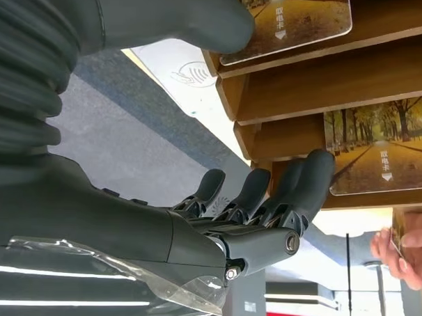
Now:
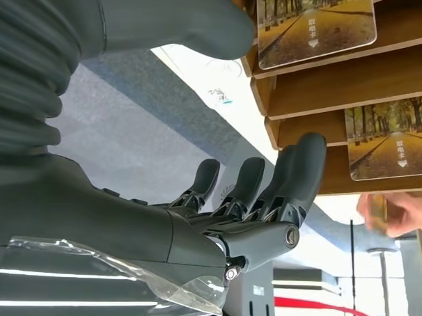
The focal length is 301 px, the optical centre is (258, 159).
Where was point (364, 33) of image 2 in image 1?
[337, 21]
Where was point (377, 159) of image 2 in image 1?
[358, 171]
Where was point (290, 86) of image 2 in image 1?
[262, 88]
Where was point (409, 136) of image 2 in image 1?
[395, 145]
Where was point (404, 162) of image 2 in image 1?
[389, 175]
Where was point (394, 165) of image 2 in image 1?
[378, 178]
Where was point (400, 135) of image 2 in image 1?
[385, 144]
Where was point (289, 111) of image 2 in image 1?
[260, 115]
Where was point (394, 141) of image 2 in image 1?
[378, 151]
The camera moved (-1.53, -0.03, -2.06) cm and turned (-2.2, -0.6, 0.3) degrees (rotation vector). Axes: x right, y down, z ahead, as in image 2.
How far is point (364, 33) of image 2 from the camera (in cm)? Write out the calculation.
In image 1: (337, 21)
Lens distortion: small
With the camera's turn undone = (337, 21) rotated by (2.2, 0.6, -0.3) degrees = (341, 6)
Parallax in y = 6 - 33 = -27 px
Pixels from centre = 6 - 159 = -153 px
Depth = (focal length × move down - pixels from centre × move ahead) / parallax = (301 × (-0.03) - (-153) × (-2.06)) / (-27) = (-9.03 - 315.18) / (-27) = -324.21 / (-27) = 12.0 cm
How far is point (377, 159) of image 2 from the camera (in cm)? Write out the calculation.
In image 1: (358, 171)
Lens distortion: small
With the camera's turn undone = (358, 171) rotated by (2.2, 0.6, -0.3) degrees = (361, 159)
Parallax in x = 361 - 377 = -16 px
Pixels from centre = 361 - 258 = 103 px
Depth = (focal length × move right - pixels from centre × move ahead) / parallax = (301 × (-1.53) - 103 × (-2.06)) / (-16) = (-460.53 - (-212.18)) / (-16) = -248.35 / (-16) = 15.5 cm
